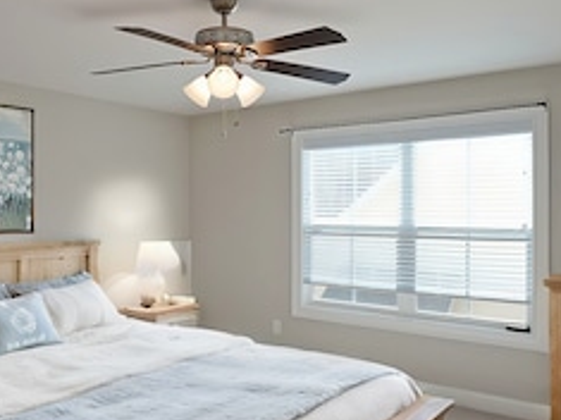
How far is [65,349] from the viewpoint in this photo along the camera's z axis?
134 inches

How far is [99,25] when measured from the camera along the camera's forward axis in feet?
9.93

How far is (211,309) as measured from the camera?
5804 mm

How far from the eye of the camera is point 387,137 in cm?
493

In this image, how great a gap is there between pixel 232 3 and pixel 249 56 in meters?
0.25

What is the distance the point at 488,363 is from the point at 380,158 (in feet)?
5.65

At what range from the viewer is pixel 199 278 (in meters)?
5.85

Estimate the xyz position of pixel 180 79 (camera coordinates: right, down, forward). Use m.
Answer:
(-0.74, -0.92, 4.30)

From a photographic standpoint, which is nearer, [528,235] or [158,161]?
[528,235]

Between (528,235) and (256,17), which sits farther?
(528,235)

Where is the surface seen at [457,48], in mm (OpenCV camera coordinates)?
(1006, -948, 3787)

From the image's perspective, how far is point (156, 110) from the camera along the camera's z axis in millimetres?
5477

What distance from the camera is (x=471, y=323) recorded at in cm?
465

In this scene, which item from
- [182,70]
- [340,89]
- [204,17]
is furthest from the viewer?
[340,89]

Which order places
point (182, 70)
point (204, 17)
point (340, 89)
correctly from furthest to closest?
point (340, 89) > point (182, 70) > point (204, 17)

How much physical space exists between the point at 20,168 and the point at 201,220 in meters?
1.99

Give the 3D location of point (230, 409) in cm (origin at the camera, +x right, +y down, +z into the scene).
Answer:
(-23, 84, 254)

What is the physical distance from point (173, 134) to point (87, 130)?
1049 millimetres

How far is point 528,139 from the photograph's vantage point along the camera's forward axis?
442 centimetres

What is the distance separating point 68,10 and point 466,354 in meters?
3.60

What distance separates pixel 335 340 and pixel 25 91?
317cm

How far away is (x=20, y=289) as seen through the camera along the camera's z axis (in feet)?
12.8

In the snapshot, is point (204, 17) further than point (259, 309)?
No
